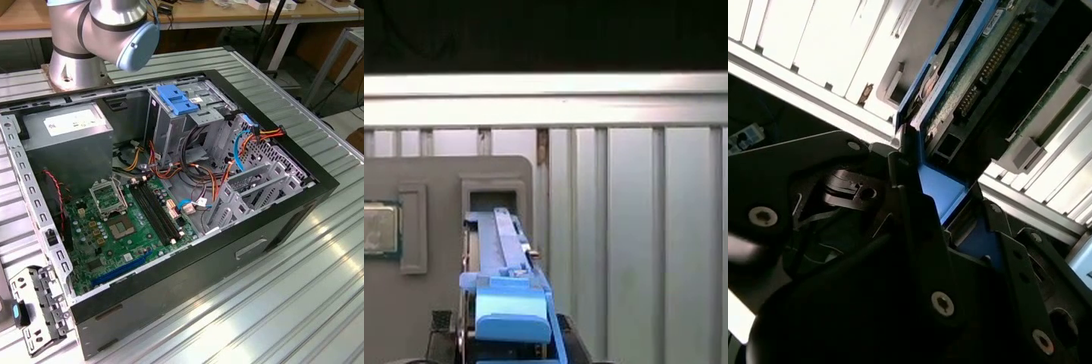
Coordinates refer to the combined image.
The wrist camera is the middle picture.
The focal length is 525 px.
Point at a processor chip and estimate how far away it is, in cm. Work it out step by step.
Position in the image: (374, 231)
Opposite edges: (371, 258), (373, 201)
Apparent size = √((373 - 371)² + (258 - 201)²) = 57 px
Actual size ≈ 3.7 cm
Depth = focal length × actual size / apparent size = 525 × 3.7 / 57 = 34.1 cm
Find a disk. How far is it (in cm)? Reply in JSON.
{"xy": [506, 263], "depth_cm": 16.2}
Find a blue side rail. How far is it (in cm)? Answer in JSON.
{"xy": [517, 338], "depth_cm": 12.4}
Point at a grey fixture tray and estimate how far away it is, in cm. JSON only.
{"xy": [379, 338], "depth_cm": 35.1}
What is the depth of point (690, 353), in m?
0.364
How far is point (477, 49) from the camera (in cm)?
120.3
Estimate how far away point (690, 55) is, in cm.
121.0
